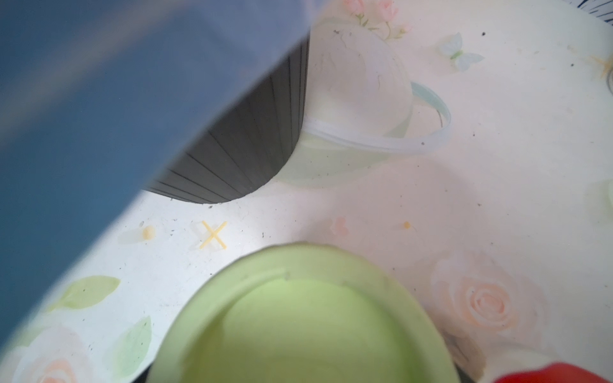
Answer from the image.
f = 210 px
(1) The surface at <262, 311> and the surface at <522, 282>: distance, in m?
Solution: 0.236 meters.
(2) Can you tell me which is farther away, the surface at <269, 244> or the surface at <269, 253>?
Solution: The surface at <269, 244>.
(3) Depth of the surface at <522, 282> from the viewer, in m?
Solution: 0.182 meters.
(4) Which is farther from the spot the photo was taken from, the surface at <429, 44> or the surface at <262, 311>?
Solution: The surface at <429, 44>.
(5) From this vantage point, how far off is the surface at <418, 148>, in m?
Solution: 0.209 meters.
(6) quick q: the surface at <425, 64> under 0.4 meters from the cam?
Solution: Yes.
